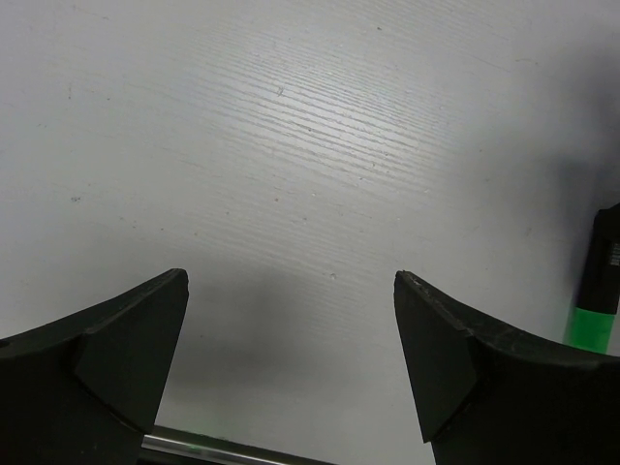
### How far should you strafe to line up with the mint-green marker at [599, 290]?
In the left-right direction, the mint-green marker at [599, 290] is displaced from the claw by 21 cm right.

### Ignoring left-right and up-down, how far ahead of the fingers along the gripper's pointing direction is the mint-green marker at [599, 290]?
The axial distance from the jaws to the mint-green marker at [599, 290] is 6 cm.

